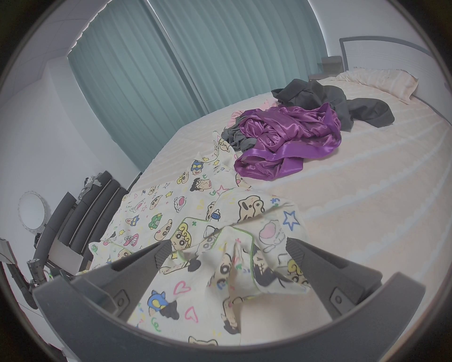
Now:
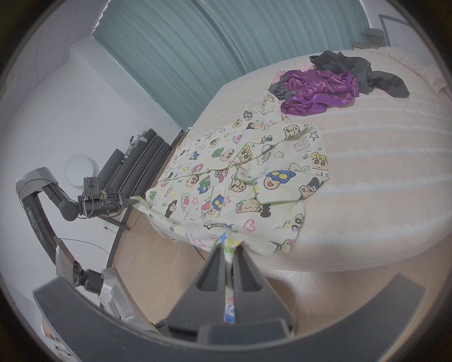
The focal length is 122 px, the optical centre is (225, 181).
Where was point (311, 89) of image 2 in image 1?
[278, 135]
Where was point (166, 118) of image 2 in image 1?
[124, 160]
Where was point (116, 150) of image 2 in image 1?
[68, 193]
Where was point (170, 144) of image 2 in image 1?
[127, 189]
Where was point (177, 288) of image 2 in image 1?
out of view
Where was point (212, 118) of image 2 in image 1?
[157, 172]
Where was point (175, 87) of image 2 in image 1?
[134, 127]
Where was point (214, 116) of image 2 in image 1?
[160, 168]
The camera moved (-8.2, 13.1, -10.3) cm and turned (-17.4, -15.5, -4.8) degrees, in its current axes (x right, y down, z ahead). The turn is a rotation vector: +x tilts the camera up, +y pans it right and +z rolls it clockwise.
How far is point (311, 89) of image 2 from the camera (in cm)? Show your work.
Match in image 1: (278, 135)
Lens distortion: too large to triangulate
Depth ≈ 26.6 cm
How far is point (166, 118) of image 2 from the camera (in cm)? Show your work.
Match in image 1: (124, 160)
Lens distortion: too large to triangulate
Depth ≈ 200.5 cm
